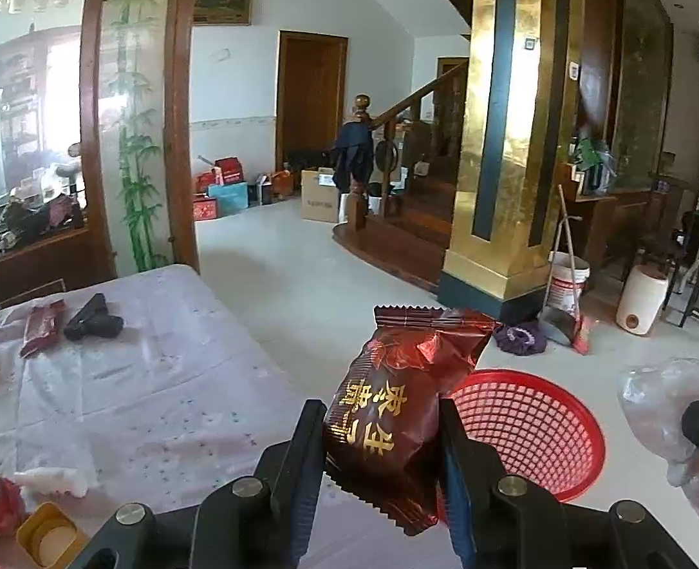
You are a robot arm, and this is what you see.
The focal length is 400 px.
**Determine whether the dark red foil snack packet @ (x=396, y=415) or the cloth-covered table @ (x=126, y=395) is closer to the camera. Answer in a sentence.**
Depth-wise, of the dark red foil snack packet @ (x=396, y=415) and the cloth-covered table @ (x=126, y=395), the nearer is the dark red foil snack packet.

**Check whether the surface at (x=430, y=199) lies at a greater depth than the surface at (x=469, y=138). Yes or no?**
yes

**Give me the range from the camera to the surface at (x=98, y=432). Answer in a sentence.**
The camera sees the surface at (x=98, y=432) at a depth of 0.37 m.

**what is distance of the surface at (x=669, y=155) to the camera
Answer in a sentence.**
The z-distance from the camera to the surface at (x=669, y=155) is 3.39 m.

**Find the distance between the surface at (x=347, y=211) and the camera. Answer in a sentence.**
The estimated depth of the surface at (x=347, y=211) from the camera is 3.34 m.

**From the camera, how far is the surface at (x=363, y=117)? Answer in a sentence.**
From the viewpoint of this photo, the surface at (x=363, y=117) is 2.97 m away.

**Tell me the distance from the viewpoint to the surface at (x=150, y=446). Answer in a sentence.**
The surface at (x=150, y=446) appears at a camera distance of 0.36 m.

